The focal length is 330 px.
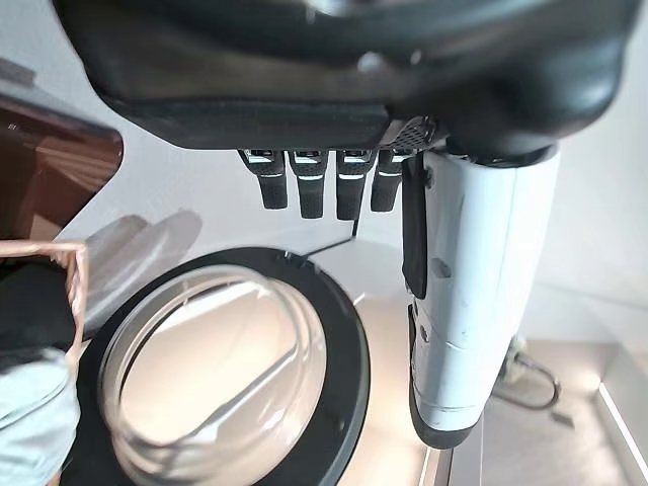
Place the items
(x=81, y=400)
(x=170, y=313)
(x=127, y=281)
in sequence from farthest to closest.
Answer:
(x=127, y=281), (x=170, y=313), (x=81, y=400)

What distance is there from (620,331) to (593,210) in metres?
0.519

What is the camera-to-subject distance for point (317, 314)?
0.470 metres

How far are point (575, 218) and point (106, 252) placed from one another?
142.3 cm

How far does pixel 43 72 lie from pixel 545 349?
170.6 centimetres

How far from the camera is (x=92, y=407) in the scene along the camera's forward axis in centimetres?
37.6

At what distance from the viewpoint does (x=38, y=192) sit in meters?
0.329

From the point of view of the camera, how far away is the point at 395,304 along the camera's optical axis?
0.997m

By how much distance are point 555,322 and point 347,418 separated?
1302 mm

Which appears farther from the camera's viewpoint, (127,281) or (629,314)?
(629,314)

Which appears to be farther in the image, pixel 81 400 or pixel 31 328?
pixel 81 400

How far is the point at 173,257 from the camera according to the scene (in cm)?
83.6

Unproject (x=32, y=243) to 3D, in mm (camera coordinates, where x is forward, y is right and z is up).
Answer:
(264, -244, -4)

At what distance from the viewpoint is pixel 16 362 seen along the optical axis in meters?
0.261

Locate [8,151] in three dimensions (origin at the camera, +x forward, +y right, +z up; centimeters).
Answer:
(28.2, -28.3, 7.7)

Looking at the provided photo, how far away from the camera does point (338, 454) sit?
0.334 metres

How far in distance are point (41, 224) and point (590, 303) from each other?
5.287 ft

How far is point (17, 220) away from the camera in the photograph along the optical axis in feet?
1.131

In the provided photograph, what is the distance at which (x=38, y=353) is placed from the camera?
0.279 m

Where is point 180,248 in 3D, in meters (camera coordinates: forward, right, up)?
(0.847, -0.394, -0.025)

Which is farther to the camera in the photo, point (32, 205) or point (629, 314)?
point (629, 314)

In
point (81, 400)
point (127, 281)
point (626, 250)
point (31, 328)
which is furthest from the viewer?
point (626, 250)

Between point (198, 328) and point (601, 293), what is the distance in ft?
4.639
